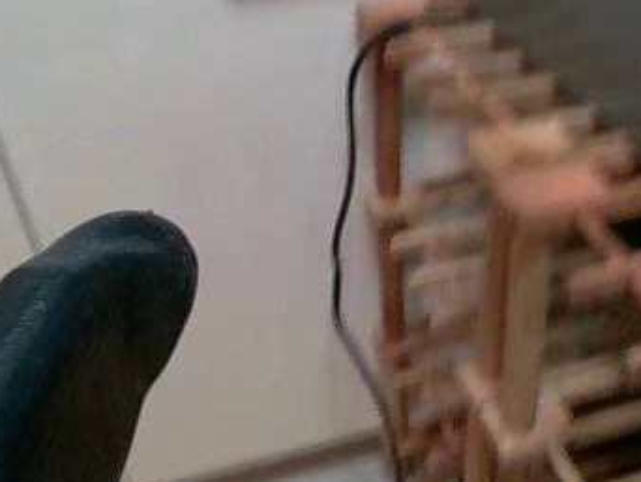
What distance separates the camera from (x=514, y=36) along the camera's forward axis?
488mm

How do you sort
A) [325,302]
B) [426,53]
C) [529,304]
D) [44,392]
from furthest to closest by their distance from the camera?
1. [325,302]
2. [426,53]
3. [529,304]
4. [44,392]

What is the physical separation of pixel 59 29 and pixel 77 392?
0.496m

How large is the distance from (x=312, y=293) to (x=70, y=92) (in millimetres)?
295

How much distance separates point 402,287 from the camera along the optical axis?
2.371ft

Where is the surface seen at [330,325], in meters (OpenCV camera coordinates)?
(0.012, 0.083, 0.764)

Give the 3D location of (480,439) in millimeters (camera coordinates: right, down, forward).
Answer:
(106, 130, 503)

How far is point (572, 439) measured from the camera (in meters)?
0.447

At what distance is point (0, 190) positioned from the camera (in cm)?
58.8

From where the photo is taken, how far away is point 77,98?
21.68 inches

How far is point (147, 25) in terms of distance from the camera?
524mm

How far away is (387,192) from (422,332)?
16.9 cm

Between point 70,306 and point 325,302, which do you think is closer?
point 70,306

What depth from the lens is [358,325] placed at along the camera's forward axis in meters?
0.774

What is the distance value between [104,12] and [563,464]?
0.415m

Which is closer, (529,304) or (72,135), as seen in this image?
(529,304)

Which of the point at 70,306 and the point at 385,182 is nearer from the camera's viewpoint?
the point at 70,306

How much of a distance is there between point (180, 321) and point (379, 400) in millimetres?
784

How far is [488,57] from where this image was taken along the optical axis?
1.620ft

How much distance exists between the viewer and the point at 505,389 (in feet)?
1.413

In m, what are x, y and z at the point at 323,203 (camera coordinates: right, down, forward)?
(0.004, -0.033, 0.655)

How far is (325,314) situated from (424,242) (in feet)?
0.531

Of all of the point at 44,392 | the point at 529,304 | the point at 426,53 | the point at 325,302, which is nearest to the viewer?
the point at 44,392
